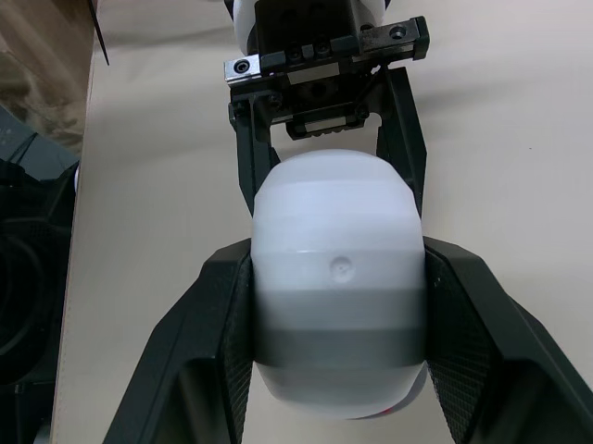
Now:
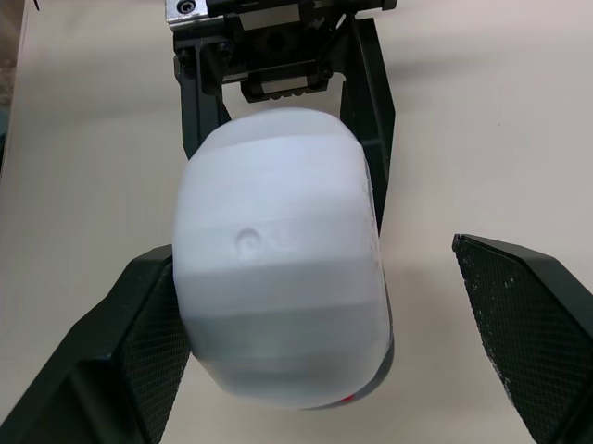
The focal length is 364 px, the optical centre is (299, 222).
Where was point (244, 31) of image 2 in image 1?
[290, 85]
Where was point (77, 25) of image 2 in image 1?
[136, 75]
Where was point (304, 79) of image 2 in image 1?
[343, 119]
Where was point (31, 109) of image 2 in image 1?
[100, 151]
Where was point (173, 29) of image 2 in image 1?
[230, 85]
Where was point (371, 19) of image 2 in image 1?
[403, 68]
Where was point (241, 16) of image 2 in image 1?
[289, 74]
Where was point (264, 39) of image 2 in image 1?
[309, 88]
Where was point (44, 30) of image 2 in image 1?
[110, 81]
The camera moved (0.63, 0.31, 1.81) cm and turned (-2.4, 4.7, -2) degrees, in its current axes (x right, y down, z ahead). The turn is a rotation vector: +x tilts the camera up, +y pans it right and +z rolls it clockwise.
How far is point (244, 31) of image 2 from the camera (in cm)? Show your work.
In image 1: (290, 85)
Lens distortion: small
With the camera's turn undone = (290, 85) rotated by (2.4, -4.7, 2) degrees = (265, 66)
Parallax in y = 66 - 31 = 35 px
Pixels from centre = 66 - 222 = -156 px
Depth = (focal length * move down - pixels from centre * move ahead) / parallax = (364 * 0.31 - (-156) * 1.81) / 35 = (112.84 - (-282.36)) / 35 = 395.2 / 35 = 11.3 cm
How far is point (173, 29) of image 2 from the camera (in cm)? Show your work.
In image 1: (230, 85)
Lens distortion: small
With the camera's turn undone = (230, 85) rotated by (2.4, -4.7, 2) degrees = (202, 62)
Parallax in y = 62 - 29 = 33 px
Pixels from centre = 62 - 222 = -160 px
Depth = (focal length * move down - pixels from centre * move ahead) / parallax = (364 * 0.31 - (-160) * 1.81) / 33 = (112.84 - (-289.6)) / 33 = 402.44 / 33 = 12.2 cm
